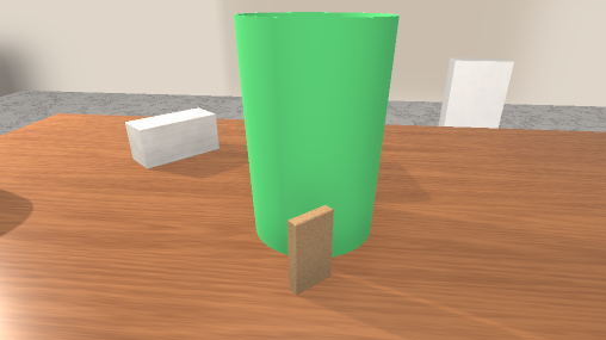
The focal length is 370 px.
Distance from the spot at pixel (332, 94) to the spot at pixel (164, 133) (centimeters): 31
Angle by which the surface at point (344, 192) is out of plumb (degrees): 2
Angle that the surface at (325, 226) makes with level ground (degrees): 90
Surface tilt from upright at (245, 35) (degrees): 2
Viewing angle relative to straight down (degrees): 66
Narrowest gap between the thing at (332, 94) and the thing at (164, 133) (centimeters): 19
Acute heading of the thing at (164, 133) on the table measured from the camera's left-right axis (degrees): 44
